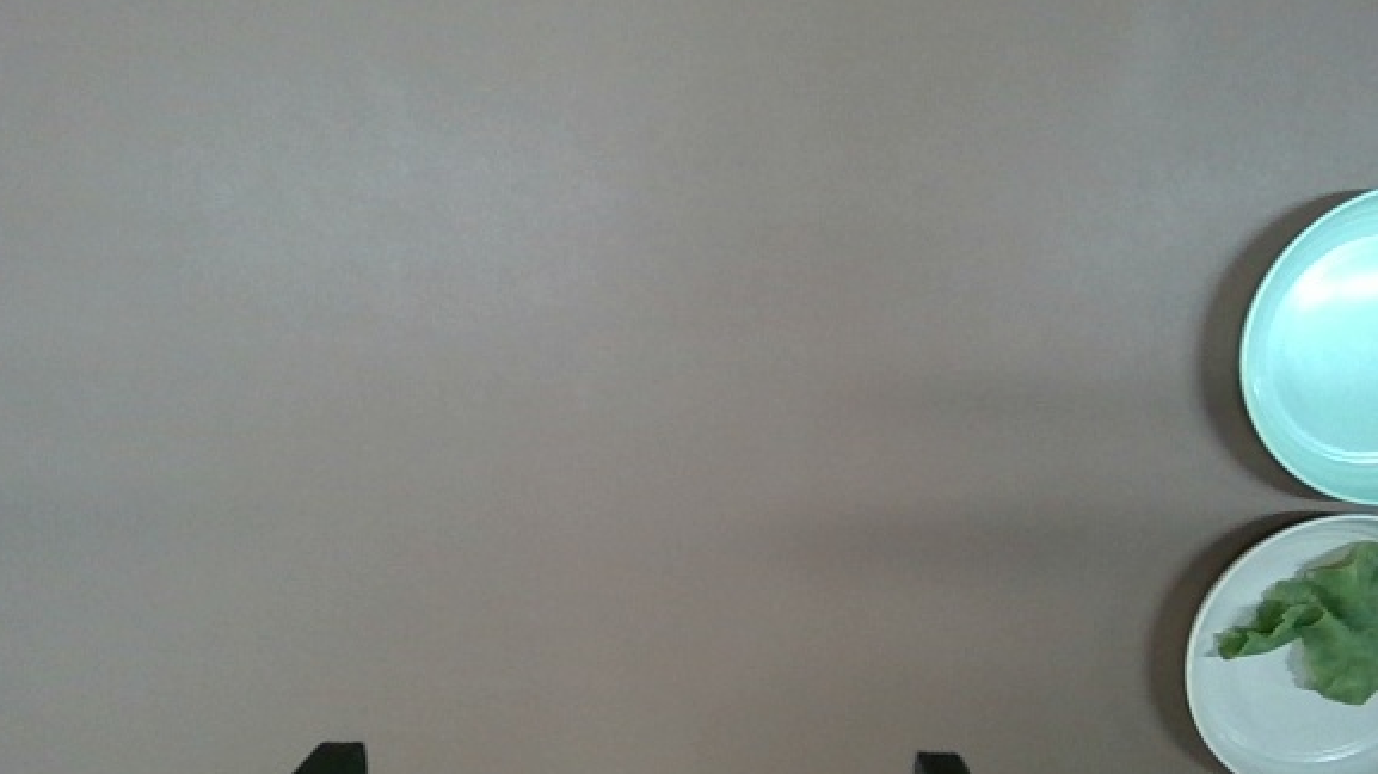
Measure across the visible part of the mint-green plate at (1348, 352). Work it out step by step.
Real size ~ 18.6 cm
Opposite edges: (1348, 201), (1348, 500)
Apparent size = 500 - 201 = 299 px
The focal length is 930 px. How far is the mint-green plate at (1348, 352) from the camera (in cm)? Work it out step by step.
Distance = focal length * real size / apparent size = 930 * 18.6 / 299 = 57.9 cm
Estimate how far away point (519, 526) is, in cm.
62.2
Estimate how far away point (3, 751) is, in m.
0.659
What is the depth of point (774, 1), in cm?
56.2
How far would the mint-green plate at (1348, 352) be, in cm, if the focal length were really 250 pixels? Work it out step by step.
Distance = focal length * real size / apparent size = 250 * 18.6 / 299 = 15.6 cm
